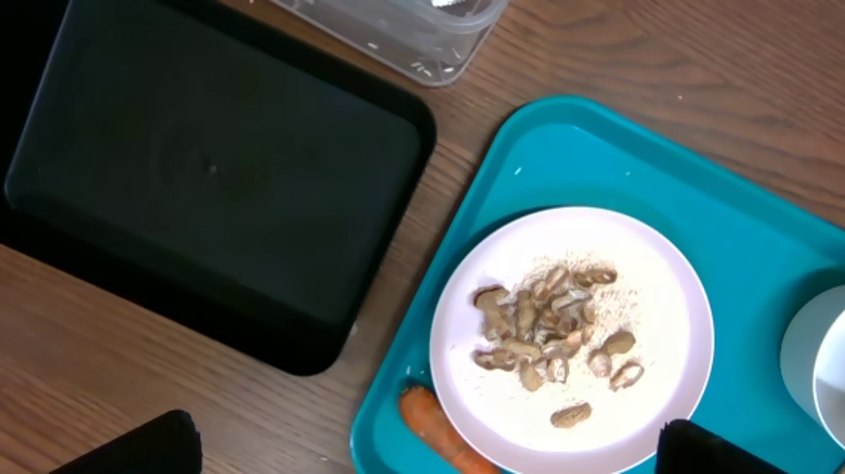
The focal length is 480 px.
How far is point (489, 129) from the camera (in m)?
0.321
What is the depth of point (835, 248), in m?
0.319
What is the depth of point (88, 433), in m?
0.346
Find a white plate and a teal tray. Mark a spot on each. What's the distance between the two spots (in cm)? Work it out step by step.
White plate: pixel (552, 231), depth ≈ 31.6 cm
Teal tray: pixel (571, 156), depth ≈ 31.9 cm
Difference across the image ≈ 5.2 cm
Depth difference = 31.9 − 31.6 = 0.3 cm
Distance = √(difference across the image² + depth difference²) = √(5.2² + 0.3²) = 5.2 cm
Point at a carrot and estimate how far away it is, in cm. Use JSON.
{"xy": [420, 408], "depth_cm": 31.3}
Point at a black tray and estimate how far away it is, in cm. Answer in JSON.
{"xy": [189, 160], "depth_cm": 32.2}
